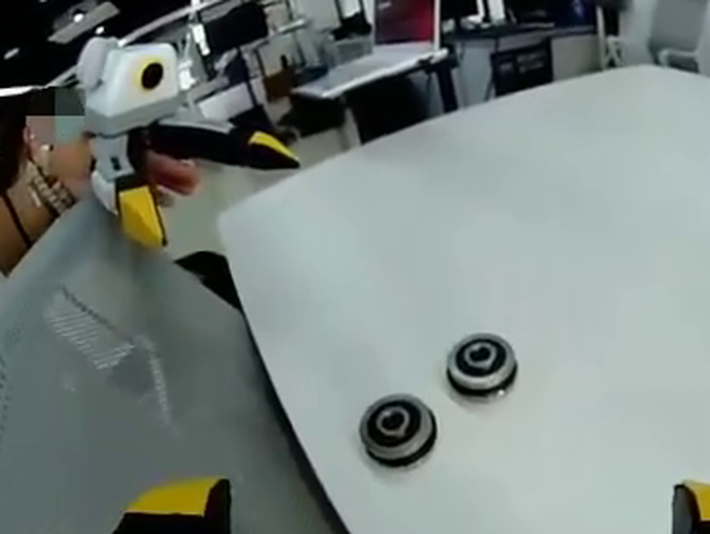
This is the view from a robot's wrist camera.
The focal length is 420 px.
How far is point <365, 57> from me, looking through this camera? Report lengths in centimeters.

96.7 centimeters

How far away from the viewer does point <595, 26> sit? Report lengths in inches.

75.6 inches

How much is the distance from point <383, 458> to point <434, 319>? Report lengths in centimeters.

12.5 centimeters

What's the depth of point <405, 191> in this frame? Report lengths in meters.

0.505 meters

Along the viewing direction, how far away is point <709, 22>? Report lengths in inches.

49.8 inches

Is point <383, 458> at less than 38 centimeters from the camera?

Yes

